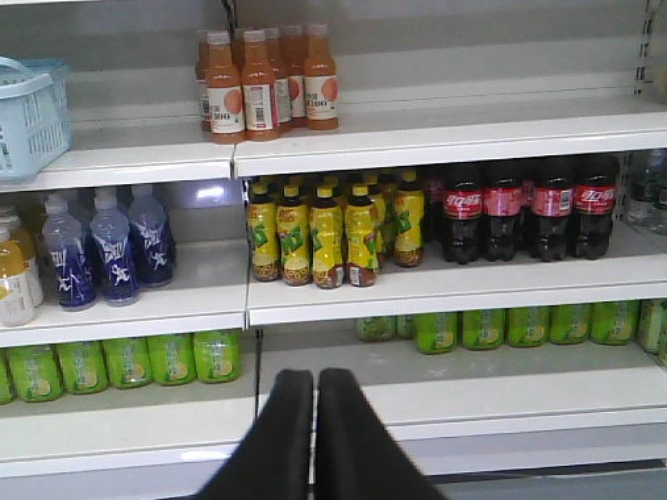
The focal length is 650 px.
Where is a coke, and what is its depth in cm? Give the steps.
Pixel: (465, 188)
Edge pixels: (442, 213), (482, 213)
Size in pixels = 482 − 442 = 40 px
True size ≈ 8.0 cm
Distance from the camera = focal length × true size ÷ size in pixels = 650 × 8.0 ÷ 40 = 130.0 cm
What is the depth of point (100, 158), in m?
1.18
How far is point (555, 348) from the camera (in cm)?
151.6
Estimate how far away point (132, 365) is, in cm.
144.7
